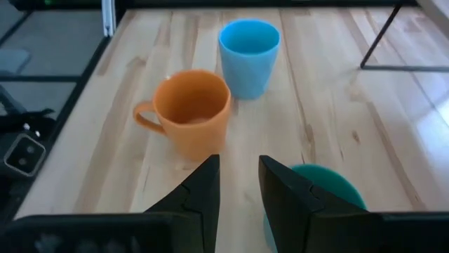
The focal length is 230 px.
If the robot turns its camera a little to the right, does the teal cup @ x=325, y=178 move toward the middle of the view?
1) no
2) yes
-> 2
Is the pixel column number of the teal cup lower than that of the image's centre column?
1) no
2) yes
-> 1
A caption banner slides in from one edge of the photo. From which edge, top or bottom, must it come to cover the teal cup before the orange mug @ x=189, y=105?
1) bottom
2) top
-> 1
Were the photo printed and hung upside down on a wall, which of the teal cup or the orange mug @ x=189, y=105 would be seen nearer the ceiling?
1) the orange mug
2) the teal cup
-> 2
